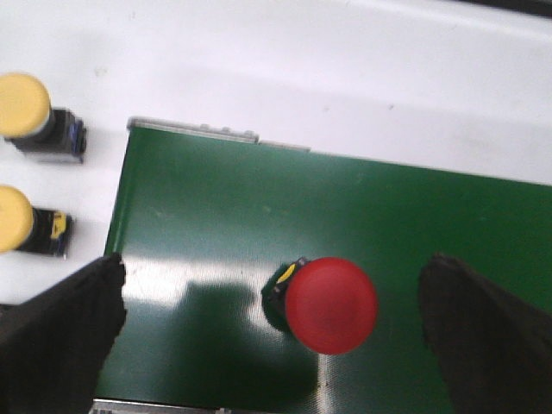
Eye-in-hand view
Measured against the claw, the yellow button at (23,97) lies left.
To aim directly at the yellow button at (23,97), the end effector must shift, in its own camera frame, up.
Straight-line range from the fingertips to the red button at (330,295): 7cm.
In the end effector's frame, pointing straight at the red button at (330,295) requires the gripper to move down.
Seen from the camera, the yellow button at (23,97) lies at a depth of 25cm.
